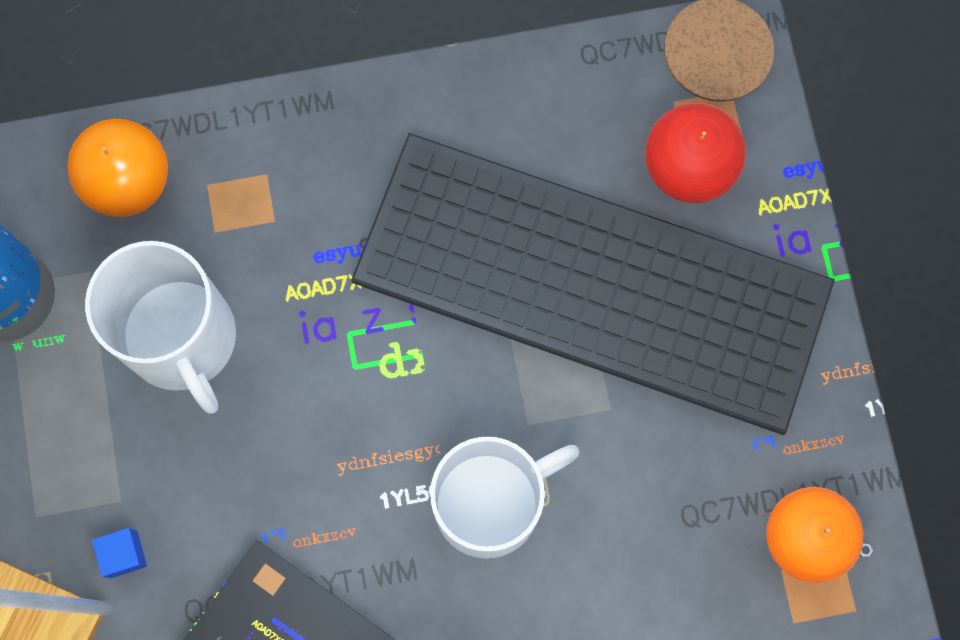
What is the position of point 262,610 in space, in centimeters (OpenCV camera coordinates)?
(-16.1, 21.6, 109.5)

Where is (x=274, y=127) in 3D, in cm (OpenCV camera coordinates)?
(-16.7, -15.7, 120.0)

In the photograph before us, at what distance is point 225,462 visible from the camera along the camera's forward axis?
1.141 m

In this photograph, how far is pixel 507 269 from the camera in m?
1.157

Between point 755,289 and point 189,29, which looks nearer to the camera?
point 755,289

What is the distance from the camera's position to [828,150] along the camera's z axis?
1953 millimetres

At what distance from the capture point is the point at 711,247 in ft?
3.811

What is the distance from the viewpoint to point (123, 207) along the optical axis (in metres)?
1.137

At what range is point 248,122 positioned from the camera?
1.201 meters

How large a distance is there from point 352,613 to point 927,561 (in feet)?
3.253

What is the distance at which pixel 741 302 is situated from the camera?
45.48 inches

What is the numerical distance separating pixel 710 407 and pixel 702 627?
167 millimetres

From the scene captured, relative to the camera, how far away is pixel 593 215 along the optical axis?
3.829 feet

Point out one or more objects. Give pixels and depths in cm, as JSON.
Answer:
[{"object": "keyboard", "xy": [595, 283], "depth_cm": 115.5}, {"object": "coaster", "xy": [719, 49], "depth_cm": 121.2}]

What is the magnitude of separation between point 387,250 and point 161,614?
327 mm

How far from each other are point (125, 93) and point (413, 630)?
109.3 centimetres

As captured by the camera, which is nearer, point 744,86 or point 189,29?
point 744,86
